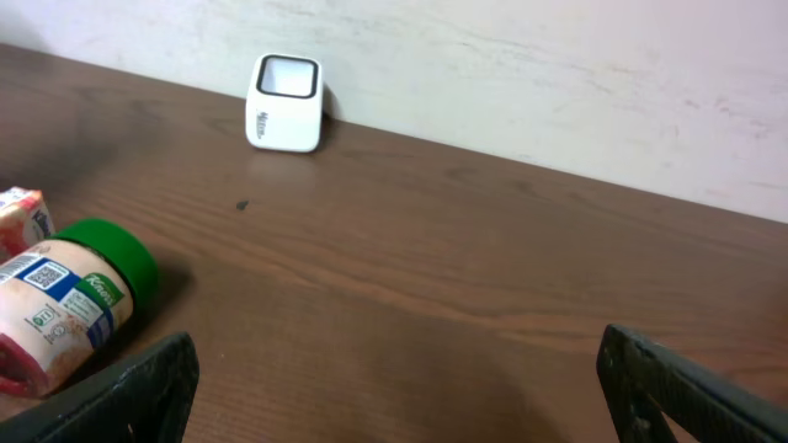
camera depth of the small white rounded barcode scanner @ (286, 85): 49.3 cm
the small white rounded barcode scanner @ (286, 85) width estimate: 8.7 cm
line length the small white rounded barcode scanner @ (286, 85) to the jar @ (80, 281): 34.7 cm
